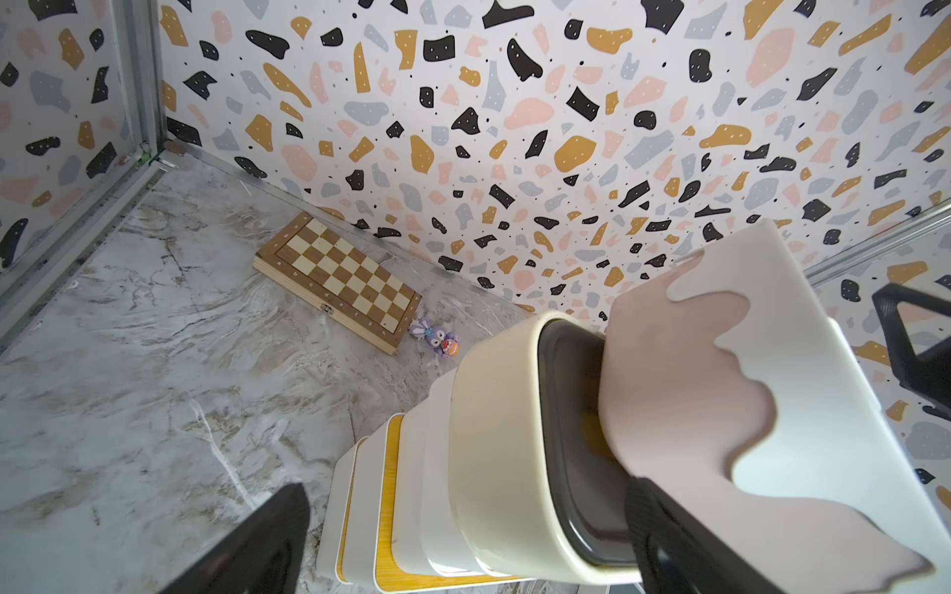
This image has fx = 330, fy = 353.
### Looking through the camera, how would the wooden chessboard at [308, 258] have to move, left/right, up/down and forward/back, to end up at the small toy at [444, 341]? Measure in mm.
203 right; 127 down; 78 forward

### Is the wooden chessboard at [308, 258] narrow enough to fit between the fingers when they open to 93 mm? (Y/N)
N

